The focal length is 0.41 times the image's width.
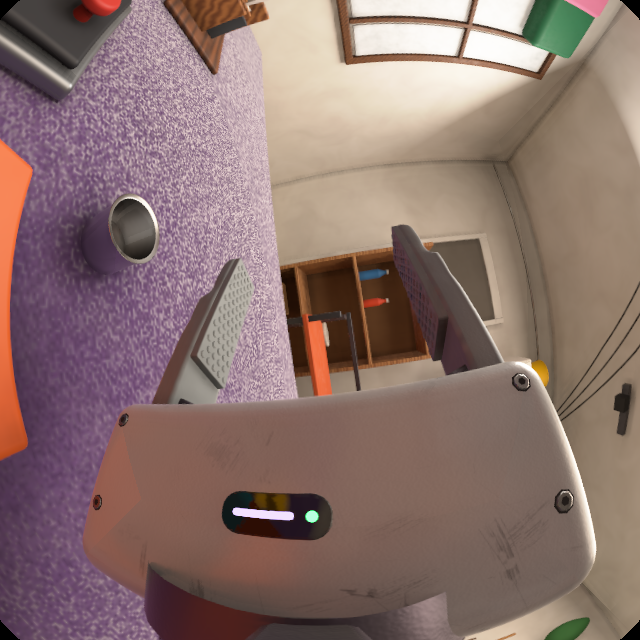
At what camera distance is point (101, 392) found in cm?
12.3

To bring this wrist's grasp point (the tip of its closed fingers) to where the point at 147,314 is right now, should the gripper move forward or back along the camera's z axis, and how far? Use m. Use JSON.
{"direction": "forward", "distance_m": 0.038}

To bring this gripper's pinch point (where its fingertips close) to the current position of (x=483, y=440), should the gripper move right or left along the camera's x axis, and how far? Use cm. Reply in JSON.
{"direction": "right", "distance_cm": 2.8}

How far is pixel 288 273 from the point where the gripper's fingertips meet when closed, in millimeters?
2040

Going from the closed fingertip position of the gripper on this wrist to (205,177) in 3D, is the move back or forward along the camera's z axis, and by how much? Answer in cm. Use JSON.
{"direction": "forward", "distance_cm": 14.5}

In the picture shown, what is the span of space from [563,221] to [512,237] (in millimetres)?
626

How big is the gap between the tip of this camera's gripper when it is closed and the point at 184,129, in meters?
0.269

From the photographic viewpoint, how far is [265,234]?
20.43 inches

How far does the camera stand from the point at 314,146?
1.995 meters

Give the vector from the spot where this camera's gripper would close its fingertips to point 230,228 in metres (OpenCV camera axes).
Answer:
(-0.129, -0.098, 0.214)

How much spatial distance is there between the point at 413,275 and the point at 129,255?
0.188 metres

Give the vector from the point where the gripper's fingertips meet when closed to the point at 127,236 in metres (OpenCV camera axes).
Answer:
(-0.143, -0.027, 0.013)

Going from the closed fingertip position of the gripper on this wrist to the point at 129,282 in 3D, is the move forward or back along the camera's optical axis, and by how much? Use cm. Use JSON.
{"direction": "forward", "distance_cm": 2.1}

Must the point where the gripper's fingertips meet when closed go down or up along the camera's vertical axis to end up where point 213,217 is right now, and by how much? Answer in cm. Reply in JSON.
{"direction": "up", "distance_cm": 9.7}

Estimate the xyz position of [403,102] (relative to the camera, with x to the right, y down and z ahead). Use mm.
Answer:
(637, -1658, 1466)

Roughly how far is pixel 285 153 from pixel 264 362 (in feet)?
7.424

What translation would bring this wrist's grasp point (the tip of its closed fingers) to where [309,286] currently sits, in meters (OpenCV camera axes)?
(-0.090, -0.255, 2.144)

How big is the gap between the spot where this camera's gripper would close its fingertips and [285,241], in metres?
2.509

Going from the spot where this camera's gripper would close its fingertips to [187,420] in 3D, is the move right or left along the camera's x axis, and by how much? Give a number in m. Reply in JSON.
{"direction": "left", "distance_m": 0.028}

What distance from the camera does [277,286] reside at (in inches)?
21.93
